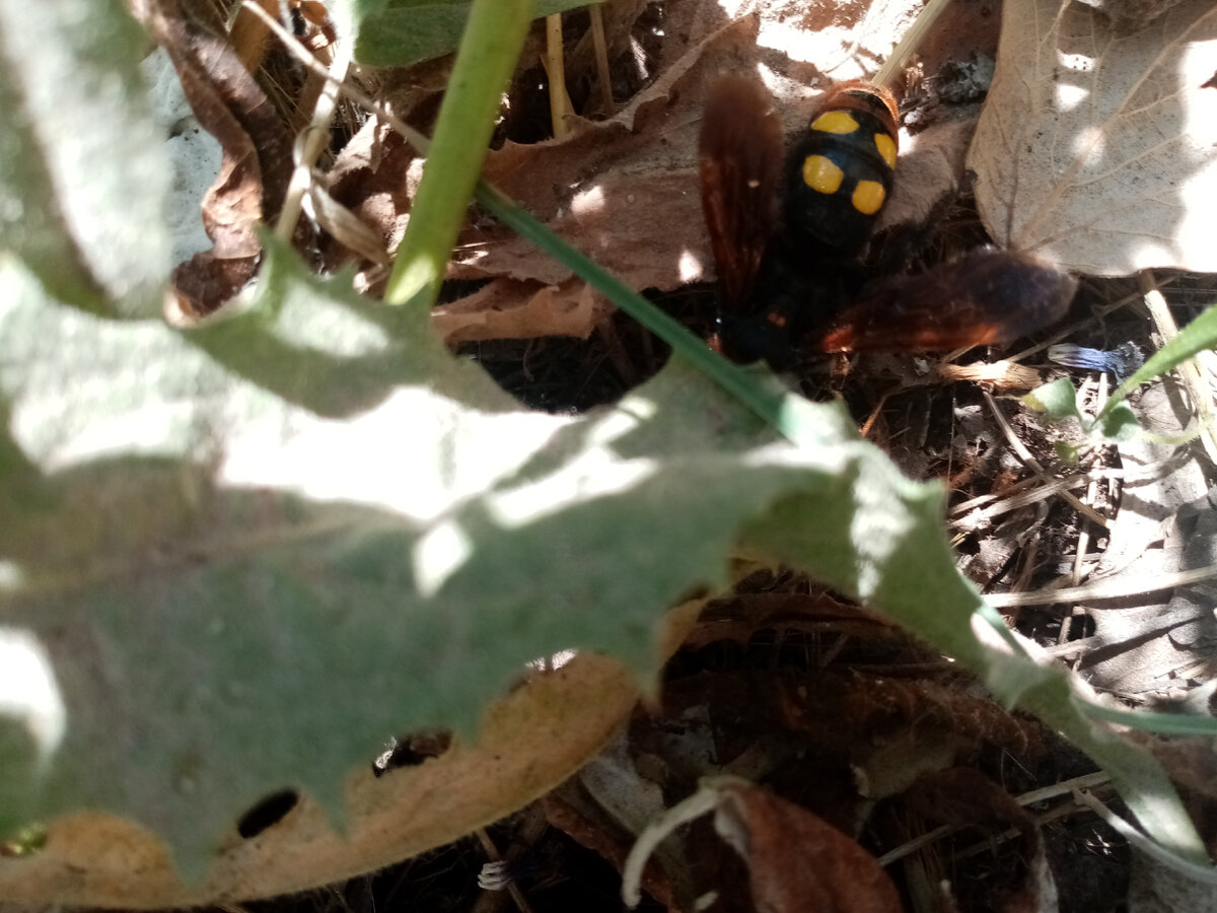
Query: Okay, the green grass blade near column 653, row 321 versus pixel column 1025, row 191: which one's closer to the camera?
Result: The green grass blade near column 653, row 321.
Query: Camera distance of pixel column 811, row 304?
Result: 8.3 inches.
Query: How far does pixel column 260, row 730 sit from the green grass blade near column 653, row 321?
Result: 2.3 inches.
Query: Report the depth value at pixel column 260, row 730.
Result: 5.7 inches.
